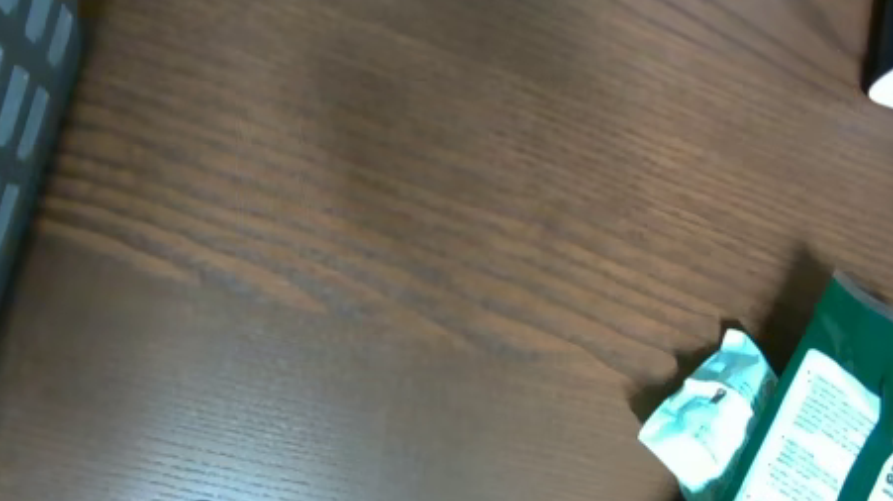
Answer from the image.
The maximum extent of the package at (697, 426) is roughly 8.1cm.
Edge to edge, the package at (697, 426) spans 4.2cm.
